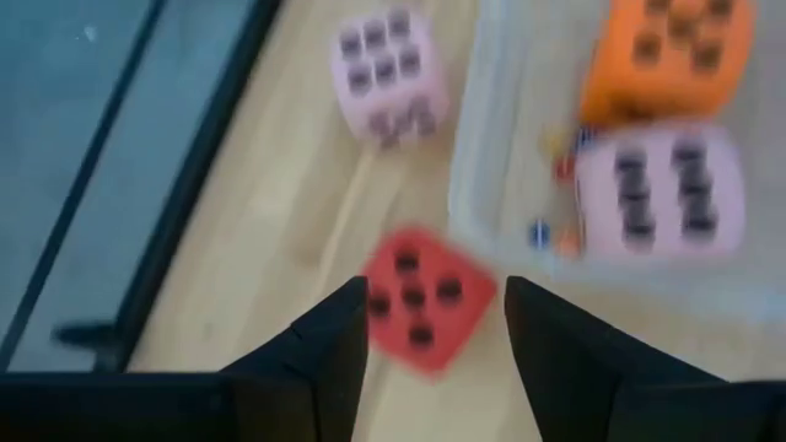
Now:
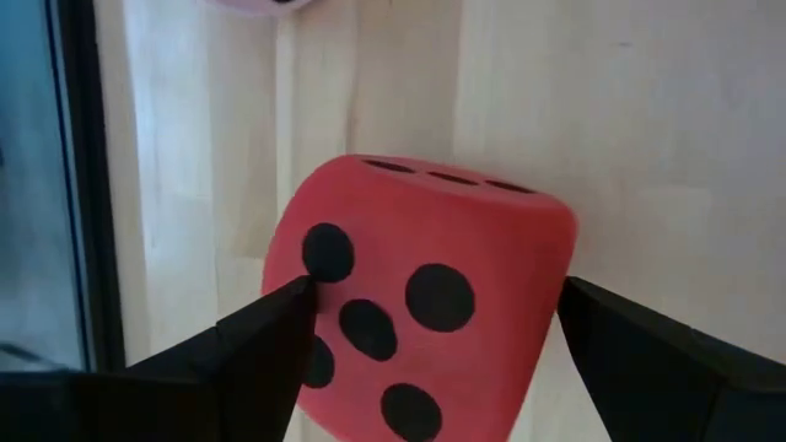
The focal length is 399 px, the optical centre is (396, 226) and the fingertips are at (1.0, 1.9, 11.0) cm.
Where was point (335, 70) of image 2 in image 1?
[389, 184]
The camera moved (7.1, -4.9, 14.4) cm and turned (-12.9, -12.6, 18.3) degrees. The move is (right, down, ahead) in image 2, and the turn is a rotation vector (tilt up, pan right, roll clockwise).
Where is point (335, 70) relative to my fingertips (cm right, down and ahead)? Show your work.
In image 1: (389, 184)
Lens distortion: small
With the camera's turn undone = (389, 184) rotated by (12.9, 12.6, -18.3) degrees = (450, 79)
Parallax in x = 450 − 335 = 115 px
Pixels from centre = 450 − 396 = 54 px
Depth = (focal length × move right − pixels from centre × move ahead) ÷ parallax = (399 × 7.1 − 54 × 14.4) ÷ 115 = (2832.9 − 777.6) ÷ 115 = 2055.3 ÷ 115 = 17.9 cm
Right of the camera = (x − centre x) × depth ÷ focal length = (335 − 396) × 17.9 ÷ 399 = -2.7 cm
Down from the camera = (y − centre y) × depth ÷ focal length = (70 − 226) × 17.9 ÷ 399 = -7.0 cm
From the fingertips = (right, down, depth) − fingertips = (-2.7, -7.0, 17.9) − (1.0, 1.9, 11.0) = (-3.7, -8.9, 6.9) cm
Between the fingers? no
